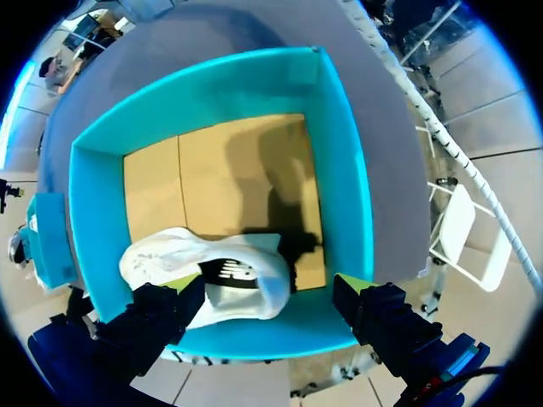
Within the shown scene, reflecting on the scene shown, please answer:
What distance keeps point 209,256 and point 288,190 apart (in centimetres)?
14.6

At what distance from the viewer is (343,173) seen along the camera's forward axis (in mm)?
157

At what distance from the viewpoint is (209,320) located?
0.547ft

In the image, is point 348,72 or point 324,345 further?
point 348,72

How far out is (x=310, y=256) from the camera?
0.861 feet

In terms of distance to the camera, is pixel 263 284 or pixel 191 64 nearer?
pixel 263 284

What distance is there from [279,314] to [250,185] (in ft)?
0.612

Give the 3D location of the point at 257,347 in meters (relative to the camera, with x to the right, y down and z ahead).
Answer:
(-0.014, 0.149, 0.144)

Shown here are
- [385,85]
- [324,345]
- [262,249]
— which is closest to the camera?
[324,345]

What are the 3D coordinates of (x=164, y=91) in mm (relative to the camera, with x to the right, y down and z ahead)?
(-117, -124, 145)

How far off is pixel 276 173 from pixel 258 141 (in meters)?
0.056

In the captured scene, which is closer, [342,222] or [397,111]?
[342,222]

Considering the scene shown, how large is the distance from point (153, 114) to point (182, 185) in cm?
12.7

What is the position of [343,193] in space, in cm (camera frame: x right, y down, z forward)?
(6.9, -1.0, 16.4)

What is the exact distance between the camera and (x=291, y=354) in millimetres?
130

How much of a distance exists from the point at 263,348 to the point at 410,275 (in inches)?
12.29

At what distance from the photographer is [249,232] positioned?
26.6 centimetres

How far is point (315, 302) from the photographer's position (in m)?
0.222

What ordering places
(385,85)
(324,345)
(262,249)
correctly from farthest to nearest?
(385,85) > (262,249) > (324,345)

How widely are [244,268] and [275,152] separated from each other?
171mm

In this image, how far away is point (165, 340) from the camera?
0.165 feet

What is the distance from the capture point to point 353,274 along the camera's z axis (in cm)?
15.1

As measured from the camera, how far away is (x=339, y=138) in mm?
149
